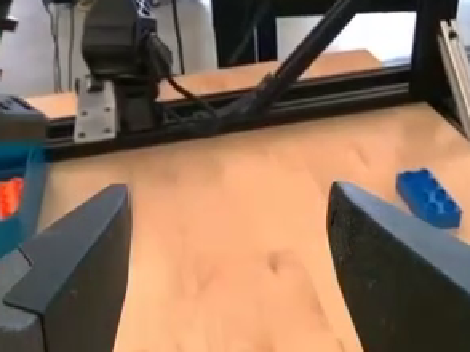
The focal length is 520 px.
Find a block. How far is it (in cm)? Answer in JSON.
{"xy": [424, 194], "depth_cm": 47.5}
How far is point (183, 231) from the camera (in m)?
0.499
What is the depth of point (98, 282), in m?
0.081
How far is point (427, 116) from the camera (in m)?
0.619
